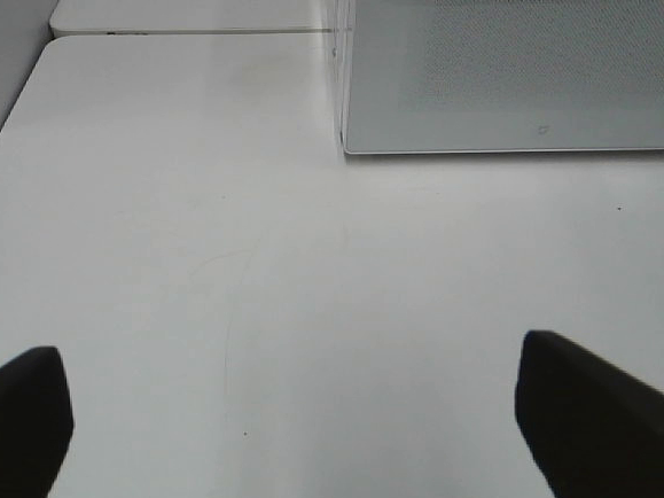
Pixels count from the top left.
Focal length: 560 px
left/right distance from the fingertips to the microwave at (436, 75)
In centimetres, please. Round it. Right 12 centimetres
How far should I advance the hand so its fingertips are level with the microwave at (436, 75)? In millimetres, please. About 376 millimetres
